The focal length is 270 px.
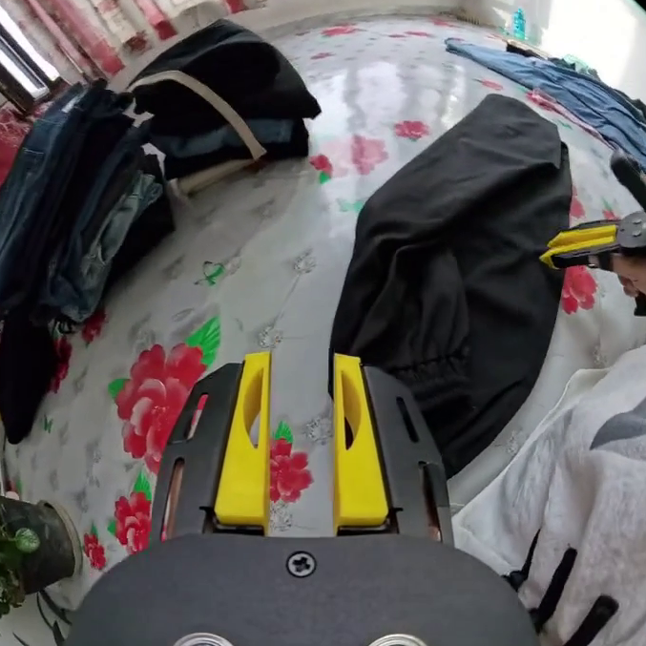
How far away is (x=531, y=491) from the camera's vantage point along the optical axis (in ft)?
0.677

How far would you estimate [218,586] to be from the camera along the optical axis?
0.110 ft

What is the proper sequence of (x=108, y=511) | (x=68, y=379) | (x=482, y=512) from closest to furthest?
(x=482, y=512) → (x=108, y=511) → (x=68, y=379)

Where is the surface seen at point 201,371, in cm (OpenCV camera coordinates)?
(-17.1, 6.6, 35.0)

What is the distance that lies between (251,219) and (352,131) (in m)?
0.306

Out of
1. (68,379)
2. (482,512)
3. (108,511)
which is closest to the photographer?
(482,512)

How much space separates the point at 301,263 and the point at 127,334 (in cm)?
33.3

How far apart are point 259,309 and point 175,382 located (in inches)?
6.55

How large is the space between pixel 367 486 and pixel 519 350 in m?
0.326

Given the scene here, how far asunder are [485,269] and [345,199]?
24.2 cm

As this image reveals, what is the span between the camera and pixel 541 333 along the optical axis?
0.949 feet

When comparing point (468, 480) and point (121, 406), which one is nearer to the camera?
point (468, 480)

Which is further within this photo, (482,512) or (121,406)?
(121,406)

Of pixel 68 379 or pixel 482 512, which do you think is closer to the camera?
pixel 482 512

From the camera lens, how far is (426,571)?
39 mm

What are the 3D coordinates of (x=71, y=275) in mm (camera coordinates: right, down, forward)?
(-417, -95, 324)

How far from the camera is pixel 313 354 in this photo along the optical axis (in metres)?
0.337

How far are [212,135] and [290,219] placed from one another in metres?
0.220

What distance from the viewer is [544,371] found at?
27.2 cm

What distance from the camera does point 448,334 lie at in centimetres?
30.3

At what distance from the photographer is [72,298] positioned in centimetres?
33.4

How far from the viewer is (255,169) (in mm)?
500

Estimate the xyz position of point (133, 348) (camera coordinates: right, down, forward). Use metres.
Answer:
(-0.325, 0.036, 0.388)
